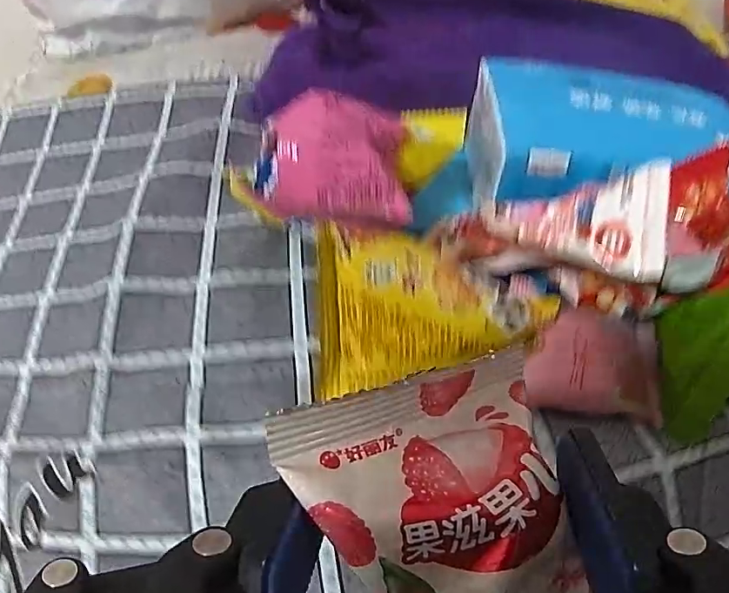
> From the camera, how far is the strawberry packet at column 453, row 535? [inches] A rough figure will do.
3 inches.
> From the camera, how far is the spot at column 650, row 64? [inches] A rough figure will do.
15 inches.
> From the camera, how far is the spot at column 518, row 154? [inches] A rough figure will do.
8 inches.
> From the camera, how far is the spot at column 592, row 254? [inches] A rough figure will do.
7 inches.
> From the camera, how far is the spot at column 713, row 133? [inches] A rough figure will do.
9 inches.
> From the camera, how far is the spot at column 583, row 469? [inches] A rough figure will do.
4 inches.
